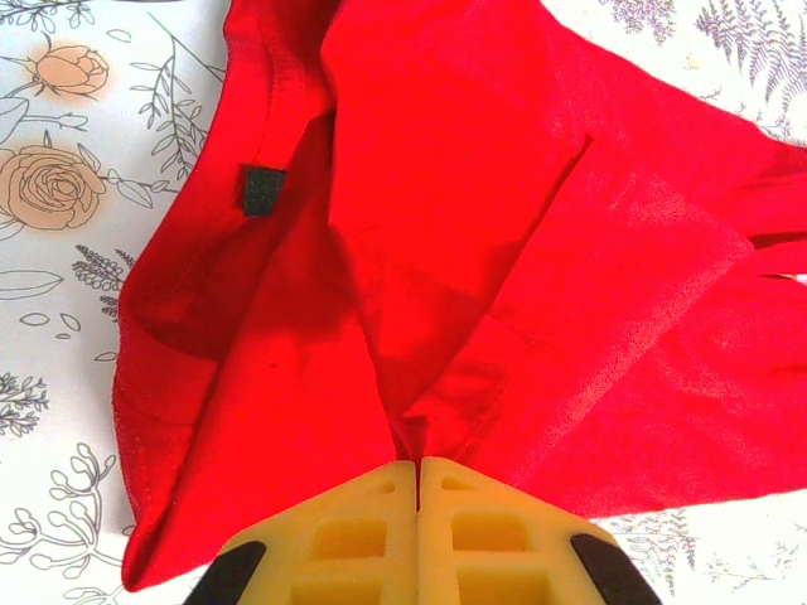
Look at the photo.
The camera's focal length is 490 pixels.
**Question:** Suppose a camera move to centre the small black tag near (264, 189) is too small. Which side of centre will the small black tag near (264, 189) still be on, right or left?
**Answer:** left

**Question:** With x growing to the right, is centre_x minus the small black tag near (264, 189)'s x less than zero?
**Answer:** no

